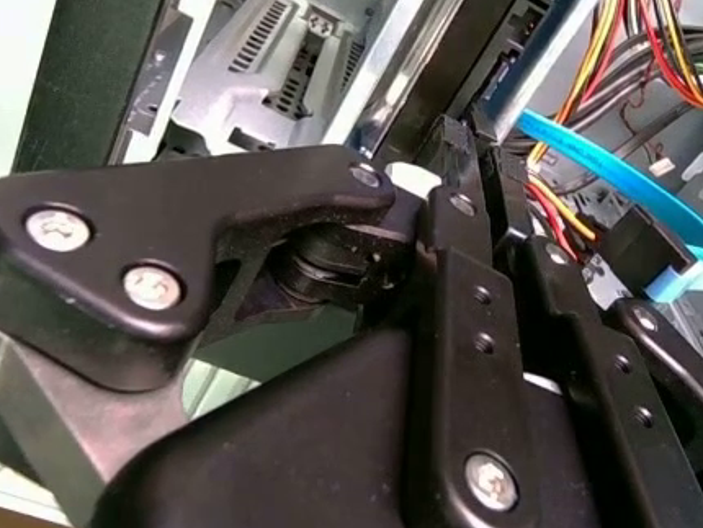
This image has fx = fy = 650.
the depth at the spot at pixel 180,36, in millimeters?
139 mm.
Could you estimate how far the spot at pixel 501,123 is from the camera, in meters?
0.165 m.
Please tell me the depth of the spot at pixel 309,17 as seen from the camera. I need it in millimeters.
272 mm.
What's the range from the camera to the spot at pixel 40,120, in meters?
0.146 m.
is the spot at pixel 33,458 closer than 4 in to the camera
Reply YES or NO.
YES.
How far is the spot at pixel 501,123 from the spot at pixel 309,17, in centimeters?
13.9 cm.
